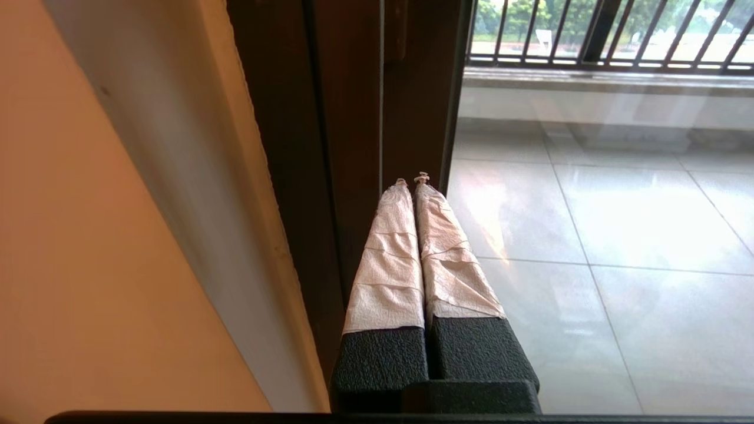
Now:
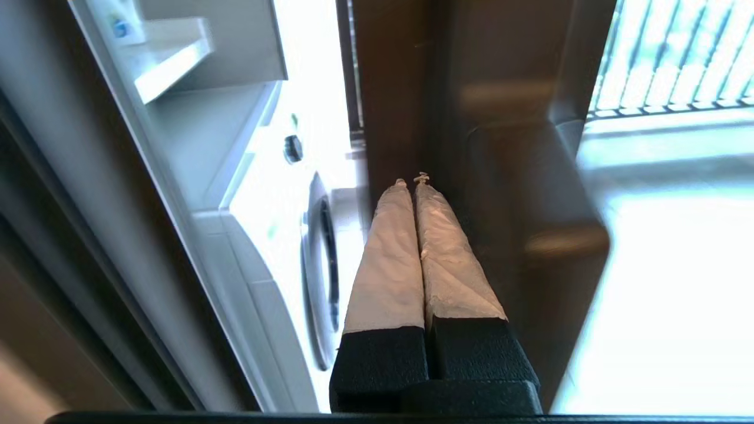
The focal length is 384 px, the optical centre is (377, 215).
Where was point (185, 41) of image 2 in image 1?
out of view
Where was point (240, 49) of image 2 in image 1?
out of view
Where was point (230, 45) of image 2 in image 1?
out of view
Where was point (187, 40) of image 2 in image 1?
out of view
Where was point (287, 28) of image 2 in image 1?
out of view
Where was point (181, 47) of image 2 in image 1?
out of view
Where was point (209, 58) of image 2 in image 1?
out of view
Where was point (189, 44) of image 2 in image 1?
out of view
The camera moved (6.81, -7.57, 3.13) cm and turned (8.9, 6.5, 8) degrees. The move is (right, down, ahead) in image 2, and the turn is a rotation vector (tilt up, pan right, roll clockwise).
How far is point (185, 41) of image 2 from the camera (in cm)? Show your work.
In image 1: out of view, so can't triangulate
Depth: about 96.1 cm
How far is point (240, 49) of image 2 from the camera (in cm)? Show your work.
In image 1: out of view, so can't triangulate
Depth: about 101.5 cm
